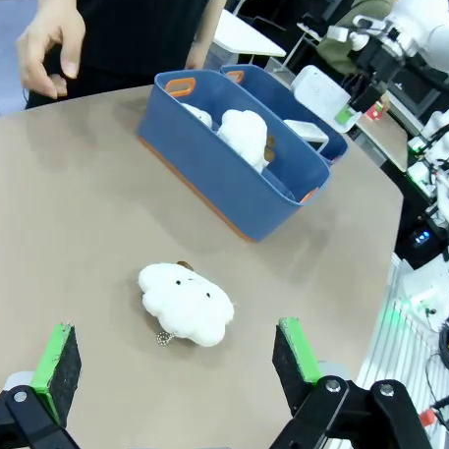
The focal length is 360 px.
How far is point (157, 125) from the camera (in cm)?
49.2
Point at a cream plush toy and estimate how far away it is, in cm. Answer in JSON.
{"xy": [186, 303], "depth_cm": 32.6}
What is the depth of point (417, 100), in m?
3.178
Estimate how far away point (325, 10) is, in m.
3.060
